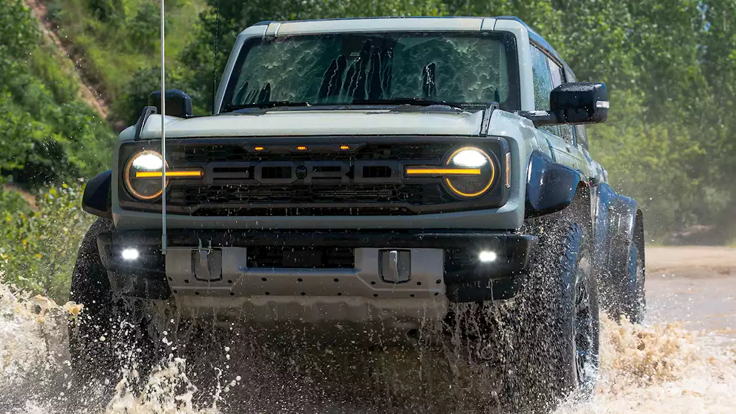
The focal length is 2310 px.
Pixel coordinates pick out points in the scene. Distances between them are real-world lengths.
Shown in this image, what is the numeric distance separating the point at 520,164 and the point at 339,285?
905 mm

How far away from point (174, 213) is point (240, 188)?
0.33 meters

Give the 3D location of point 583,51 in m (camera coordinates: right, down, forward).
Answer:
(7.14, -5.15, 76.67)

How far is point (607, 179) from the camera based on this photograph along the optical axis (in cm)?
1707

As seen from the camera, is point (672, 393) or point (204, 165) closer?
point (204, 165)

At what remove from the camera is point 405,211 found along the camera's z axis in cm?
961

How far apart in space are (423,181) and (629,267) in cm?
696

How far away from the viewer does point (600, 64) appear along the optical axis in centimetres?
7685

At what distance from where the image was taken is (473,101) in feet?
38.5

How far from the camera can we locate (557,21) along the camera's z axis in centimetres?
7055

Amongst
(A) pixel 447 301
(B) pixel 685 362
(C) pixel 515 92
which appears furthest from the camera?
(B) pixel 685 362

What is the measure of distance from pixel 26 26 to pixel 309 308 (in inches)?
1857

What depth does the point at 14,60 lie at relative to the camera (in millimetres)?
56726

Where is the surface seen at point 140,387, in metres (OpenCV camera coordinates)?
(-1.06, 0.84, 10.79)

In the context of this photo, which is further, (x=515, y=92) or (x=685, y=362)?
(x=685, y=362)

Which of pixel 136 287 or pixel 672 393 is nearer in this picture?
pixel 136 287

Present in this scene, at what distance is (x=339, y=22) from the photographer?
12842 millimetres

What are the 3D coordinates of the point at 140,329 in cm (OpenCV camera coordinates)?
(-105, 57, 1067)

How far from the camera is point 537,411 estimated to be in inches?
404

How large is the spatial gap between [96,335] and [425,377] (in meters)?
2.05

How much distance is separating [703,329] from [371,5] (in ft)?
119

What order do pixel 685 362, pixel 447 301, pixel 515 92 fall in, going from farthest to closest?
1. pixel 685 362
2. pixel 515 92
3. pixel 447 301

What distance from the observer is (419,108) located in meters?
10.9
